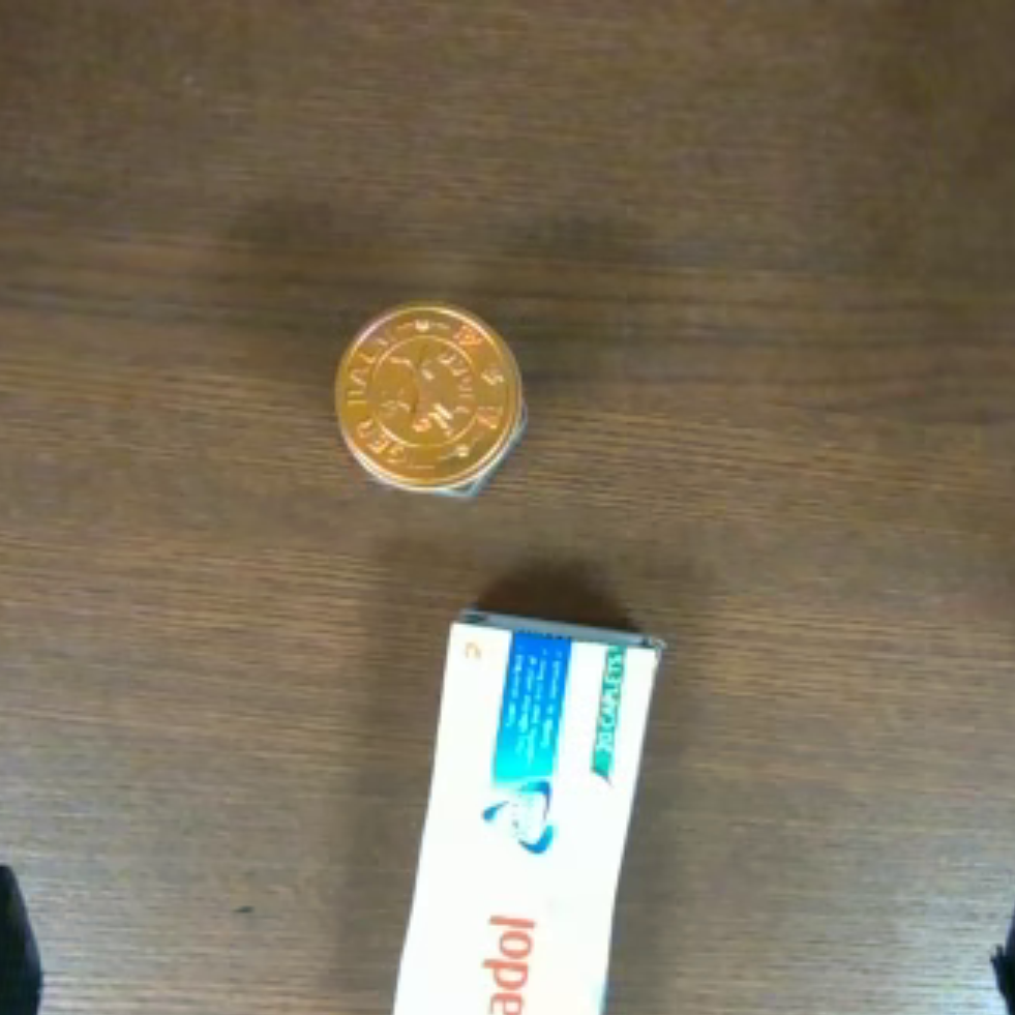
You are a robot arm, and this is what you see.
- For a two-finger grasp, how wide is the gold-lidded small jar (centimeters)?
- 4.0 cm
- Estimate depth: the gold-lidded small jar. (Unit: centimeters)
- 21.3 cm
